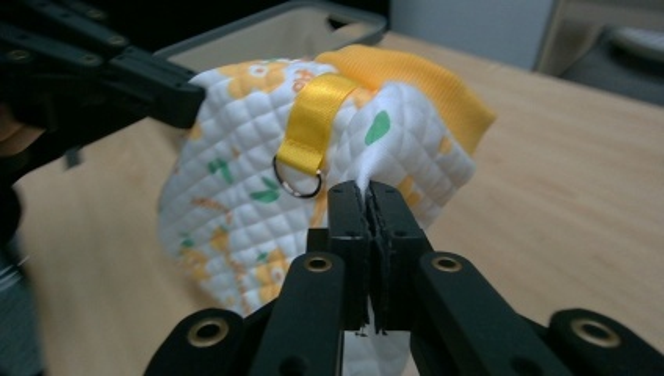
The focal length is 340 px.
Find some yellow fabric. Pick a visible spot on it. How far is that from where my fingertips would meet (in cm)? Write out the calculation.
Where the fingertips would meet: at (358, 207), depth ≈ 11.2 cm
Yellow fabric: at (321, 96), depth ≈ 13.4 cm
Ahead = object depth - fingertip depth = 13.4 - 11.2 = 2.2 cm
Right of the fingertips ≈ -1.3 cm
Down from the fingertips ≈ -4.2 cm
Total distance = sqrt(ahead^2 + right^2 + down^2) = sqrt(2.2^2 + (-1.3)^2 + (-4.2)^2) = 4.9 cm
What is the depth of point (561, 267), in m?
0.255
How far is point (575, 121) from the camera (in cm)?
37.4
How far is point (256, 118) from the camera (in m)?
0.149
